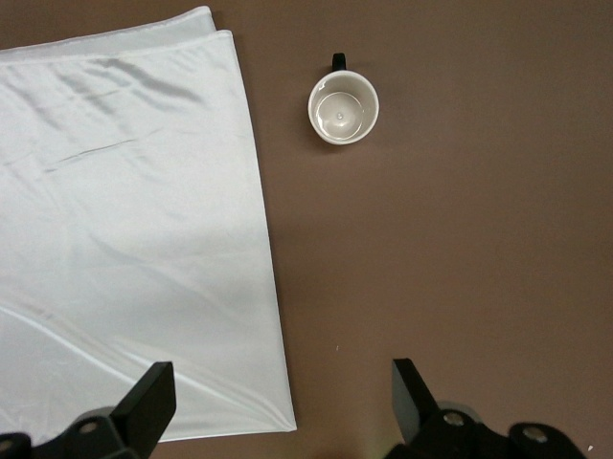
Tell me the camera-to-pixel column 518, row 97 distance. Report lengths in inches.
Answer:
About 22.1 inches.
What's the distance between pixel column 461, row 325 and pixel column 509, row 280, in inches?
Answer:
About 4.3 inches.
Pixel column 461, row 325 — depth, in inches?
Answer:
About 24.6 inches.
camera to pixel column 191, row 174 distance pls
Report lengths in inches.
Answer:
About 23.4 inches.
